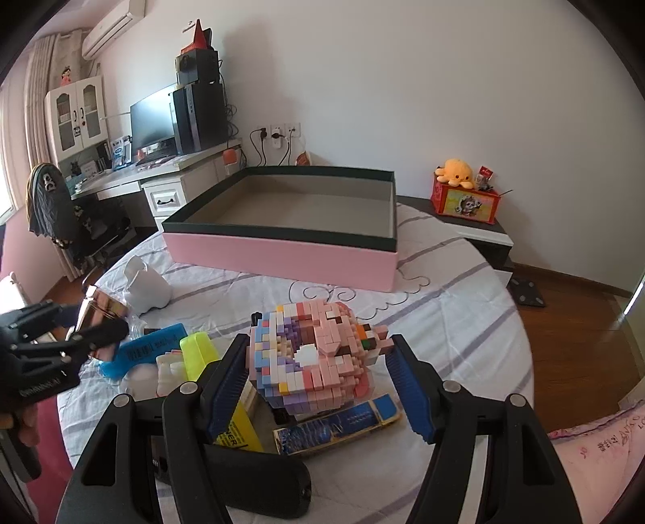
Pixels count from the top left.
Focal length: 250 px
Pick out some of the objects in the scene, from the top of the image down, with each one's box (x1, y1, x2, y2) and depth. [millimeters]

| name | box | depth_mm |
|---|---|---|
| black computer tower | [173, 82, 228, 154] | 957 |
| computer monitor | [130, 85, 176, 151] | 1105 |
| orange octopus plush toy | [435, 159, 474, 189] | 944 |
| pink cardboard box | [162, 166, 397, 291] | 342 |
| red box | [431, 177, 500, 224] | 1006 |
| white ceramic cup | [123, 256, 172, 315] | 208 |
| blue plastic package | [99, 323, 187, 380] | 175 |
| yellow bottle | [180, 332, 263, 452] | 126 |
| blue rectangular box | [273, 394, 401, 455] | 127 |

